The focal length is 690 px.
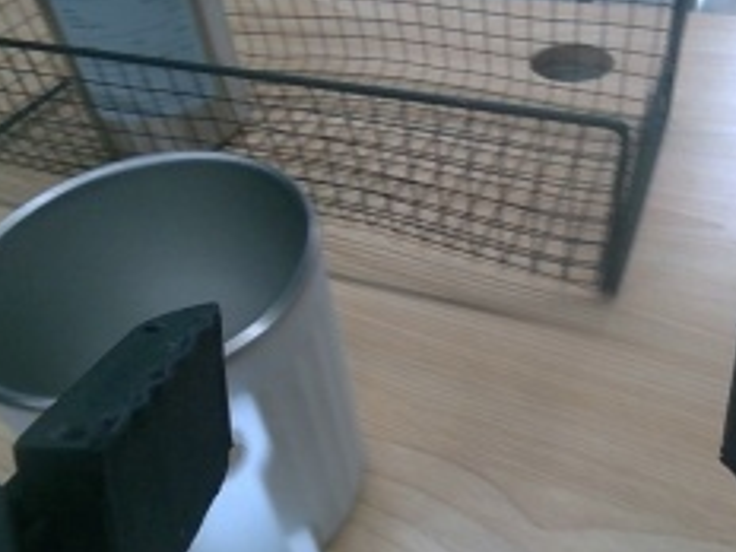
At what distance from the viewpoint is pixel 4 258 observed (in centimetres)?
17.9

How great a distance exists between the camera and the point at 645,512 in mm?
205

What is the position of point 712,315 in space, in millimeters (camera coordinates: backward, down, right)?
(-254, 15, 132)

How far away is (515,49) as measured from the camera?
17.08 inches

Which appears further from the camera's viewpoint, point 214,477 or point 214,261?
point 214,261

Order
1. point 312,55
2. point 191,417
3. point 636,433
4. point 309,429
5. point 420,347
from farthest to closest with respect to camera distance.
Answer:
1. point 312,55
2. point 420,347
3. point 636,433
4. point 309,429
5. point 191,417

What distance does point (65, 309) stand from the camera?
192 mm

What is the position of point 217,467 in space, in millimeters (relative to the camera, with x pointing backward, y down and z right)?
(-88, 24, -19)

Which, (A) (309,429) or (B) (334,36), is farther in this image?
(B) (334,36)

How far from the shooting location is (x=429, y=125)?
0.379 m

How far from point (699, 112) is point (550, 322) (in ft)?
0.567

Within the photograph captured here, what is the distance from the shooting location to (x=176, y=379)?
77 mm

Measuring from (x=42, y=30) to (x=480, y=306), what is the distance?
452 millimetres

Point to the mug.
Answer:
(160,306)

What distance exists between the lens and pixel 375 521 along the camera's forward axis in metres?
0.217

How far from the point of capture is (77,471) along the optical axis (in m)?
0.063

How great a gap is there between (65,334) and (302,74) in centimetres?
29.6

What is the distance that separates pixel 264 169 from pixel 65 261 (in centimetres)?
6.0

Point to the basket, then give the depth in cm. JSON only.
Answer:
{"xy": [382, 128], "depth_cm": 38.3}
